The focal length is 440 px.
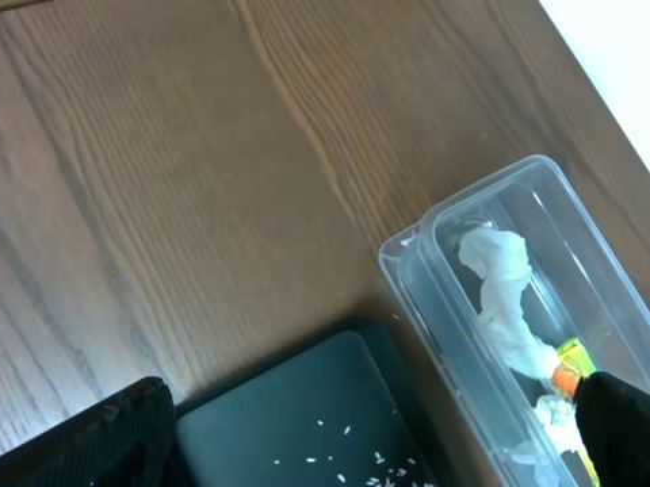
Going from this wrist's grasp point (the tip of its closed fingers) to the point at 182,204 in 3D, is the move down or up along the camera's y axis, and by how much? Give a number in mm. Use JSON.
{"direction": "up", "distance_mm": 66}

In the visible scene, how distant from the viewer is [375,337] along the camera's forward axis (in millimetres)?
374

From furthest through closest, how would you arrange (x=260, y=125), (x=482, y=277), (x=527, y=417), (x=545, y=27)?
(x=545, y=27), (x=260, y=125), (x=482, y=277), (x=527, y=417)

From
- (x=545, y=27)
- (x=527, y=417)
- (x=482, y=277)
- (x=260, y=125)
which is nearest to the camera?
(x=527, y=417)

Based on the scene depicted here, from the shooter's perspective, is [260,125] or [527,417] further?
[260,125]

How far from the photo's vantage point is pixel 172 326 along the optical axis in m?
0.35

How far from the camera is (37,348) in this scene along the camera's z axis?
0.34 m

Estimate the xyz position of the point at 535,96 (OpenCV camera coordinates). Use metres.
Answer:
(0.240, -0.168, 0.478)

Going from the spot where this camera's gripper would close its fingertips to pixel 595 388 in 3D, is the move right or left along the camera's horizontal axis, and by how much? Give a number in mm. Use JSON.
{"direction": "right", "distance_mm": 43}

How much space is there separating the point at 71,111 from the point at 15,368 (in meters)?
0.21

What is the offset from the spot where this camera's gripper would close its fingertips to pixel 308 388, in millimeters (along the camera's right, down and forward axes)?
(-22, 82, 259)

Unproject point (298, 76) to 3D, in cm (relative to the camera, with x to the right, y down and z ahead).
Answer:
(-2.5, -16.3, 43.2)

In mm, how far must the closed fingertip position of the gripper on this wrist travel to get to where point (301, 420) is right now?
275

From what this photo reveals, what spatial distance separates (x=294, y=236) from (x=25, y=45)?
276mm

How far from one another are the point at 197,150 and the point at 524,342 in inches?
13.03

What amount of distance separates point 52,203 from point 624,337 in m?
0.53

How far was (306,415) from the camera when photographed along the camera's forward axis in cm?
34.9

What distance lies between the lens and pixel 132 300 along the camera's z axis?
355mm

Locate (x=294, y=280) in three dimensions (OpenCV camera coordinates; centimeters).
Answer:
(-2.5, 3.2, 37.9)

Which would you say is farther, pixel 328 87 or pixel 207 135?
pixel 328 87

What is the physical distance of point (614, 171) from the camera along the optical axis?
47.1 cm

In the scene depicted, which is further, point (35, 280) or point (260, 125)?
point (260, 125)

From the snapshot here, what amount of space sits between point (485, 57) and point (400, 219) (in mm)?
229

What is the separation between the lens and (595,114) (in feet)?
1.60

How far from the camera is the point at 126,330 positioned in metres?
0.35

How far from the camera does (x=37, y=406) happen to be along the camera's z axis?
1.075ft

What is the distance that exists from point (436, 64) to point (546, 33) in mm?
166
